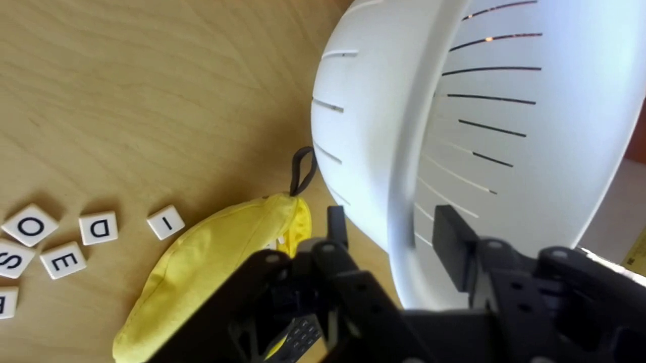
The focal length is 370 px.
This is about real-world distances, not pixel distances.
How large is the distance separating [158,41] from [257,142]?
9.2 centimetres

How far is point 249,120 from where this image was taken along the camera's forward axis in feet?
0.868

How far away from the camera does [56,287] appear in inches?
8.88

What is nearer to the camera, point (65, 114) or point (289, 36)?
point (65, 114)

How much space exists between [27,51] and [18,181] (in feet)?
0.224

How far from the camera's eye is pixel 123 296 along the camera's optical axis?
0.827ft

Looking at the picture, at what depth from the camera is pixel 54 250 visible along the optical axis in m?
0.215

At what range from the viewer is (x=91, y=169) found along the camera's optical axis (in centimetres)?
21.6

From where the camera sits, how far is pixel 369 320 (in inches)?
3.31

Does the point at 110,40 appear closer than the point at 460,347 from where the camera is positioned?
No

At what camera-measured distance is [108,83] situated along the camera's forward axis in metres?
0.208

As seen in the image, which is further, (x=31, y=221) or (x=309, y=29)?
(x=309, y=29)

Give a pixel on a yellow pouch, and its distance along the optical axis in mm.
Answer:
(217, 252), 242 mm

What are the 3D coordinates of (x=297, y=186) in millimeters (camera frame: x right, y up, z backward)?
(-20, -2, -268)

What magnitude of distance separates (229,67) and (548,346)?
22.9 cm

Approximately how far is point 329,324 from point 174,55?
18.7cm

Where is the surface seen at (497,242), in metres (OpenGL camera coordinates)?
(0.059, -0.020, -0.127)

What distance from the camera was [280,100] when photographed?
27.4 cm
